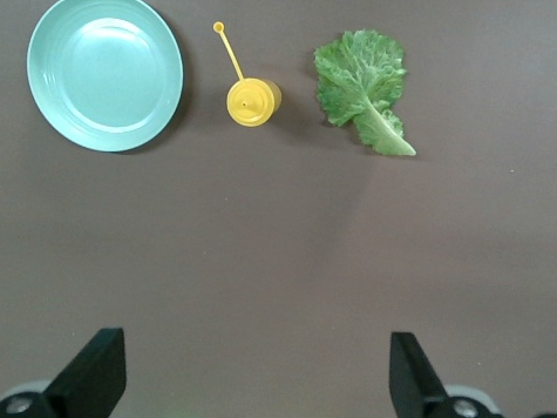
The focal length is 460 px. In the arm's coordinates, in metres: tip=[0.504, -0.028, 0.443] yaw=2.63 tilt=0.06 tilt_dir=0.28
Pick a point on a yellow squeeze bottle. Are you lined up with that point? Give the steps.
Yellow squeeze bottle: pixel (251, 101)
Going straight down, the gripper lands at: (295, 168)
Offset right in the image ≈ -0.037 m
Offset up in the image ≈ 0.087 m
Image right, in the arm's axes = (cos(yaw), sin(yaw)) = (cos(2.63), sin(2.63)) = (-0.872, 0.490)
Image up, in the arm's axes = (-sin(yaw), cos(yaw)) = (-0.490, -0.872)
Move = offset right × image right + offset up × image up = -0.037 × (-0.872, 0.490) + 0.087 × (-0.490, -0.872) = (-0.010, -0.094) m
Goal = tip + move = (0.504, -0.028) + (-0.010, -0.094) = (0.494, -0.122) m
Distance to move = √((-0.010)² + (-0.094)²) = 0.095 m
Lined up (within 0.02 m)? 0.095 ≥ 0.02, so no
